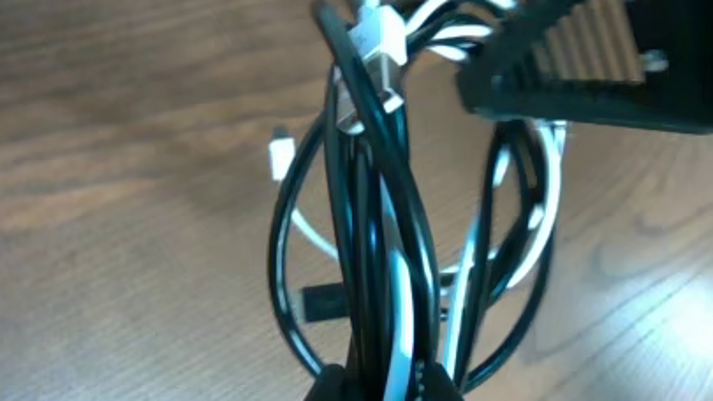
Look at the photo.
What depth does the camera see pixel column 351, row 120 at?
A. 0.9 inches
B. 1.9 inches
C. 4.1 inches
C
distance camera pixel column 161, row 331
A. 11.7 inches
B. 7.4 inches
A
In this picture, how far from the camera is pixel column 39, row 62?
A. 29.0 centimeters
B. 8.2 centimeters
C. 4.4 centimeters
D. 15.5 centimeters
A
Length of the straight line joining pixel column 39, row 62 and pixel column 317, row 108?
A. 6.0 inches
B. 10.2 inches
A
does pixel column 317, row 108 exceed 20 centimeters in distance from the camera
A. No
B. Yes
B
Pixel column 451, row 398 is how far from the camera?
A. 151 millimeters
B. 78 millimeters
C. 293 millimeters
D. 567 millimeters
B
